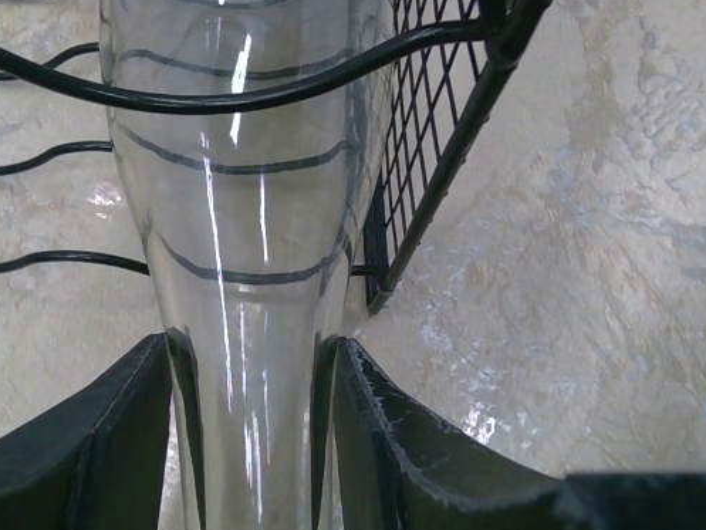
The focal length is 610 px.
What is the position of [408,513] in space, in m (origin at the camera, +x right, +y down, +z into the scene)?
(0.006, 0.026, 0.066)

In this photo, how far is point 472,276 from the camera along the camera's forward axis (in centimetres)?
21.4

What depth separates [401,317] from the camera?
206 millimetres

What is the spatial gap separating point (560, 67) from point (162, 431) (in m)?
0.208

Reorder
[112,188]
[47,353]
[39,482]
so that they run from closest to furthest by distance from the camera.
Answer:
[39,482] → [47,353] → [112,188]

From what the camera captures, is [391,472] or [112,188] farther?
[112,188]

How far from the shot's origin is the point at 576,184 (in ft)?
0.764

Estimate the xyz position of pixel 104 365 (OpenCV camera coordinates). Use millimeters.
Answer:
(-79, 32, 185)

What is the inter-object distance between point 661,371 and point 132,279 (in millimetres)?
176

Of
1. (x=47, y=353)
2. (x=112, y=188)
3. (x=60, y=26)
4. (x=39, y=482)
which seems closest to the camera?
(x=39, y=482)

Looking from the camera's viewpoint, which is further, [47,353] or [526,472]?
[47,353]

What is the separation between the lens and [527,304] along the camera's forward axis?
0.700ft

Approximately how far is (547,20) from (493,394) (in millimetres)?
158

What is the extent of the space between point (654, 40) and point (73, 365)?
25.8 centimetres

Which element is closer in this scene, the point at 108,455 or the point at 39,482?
the point at 39,482

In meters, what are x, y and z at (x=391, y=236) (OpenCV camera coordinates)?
(0.013, -0.010, 0.215)

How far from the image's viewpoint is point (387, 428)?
0.303ft

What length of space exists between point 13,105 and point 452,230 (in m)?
0.167

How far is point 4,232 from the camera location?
7.69 inches

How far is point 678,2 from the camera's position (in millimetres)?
272

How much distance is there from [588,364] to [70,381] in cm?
16.6

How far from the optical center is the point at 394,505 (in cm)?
7.4

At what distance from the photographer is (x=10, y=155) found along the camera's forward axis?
205 millimetres
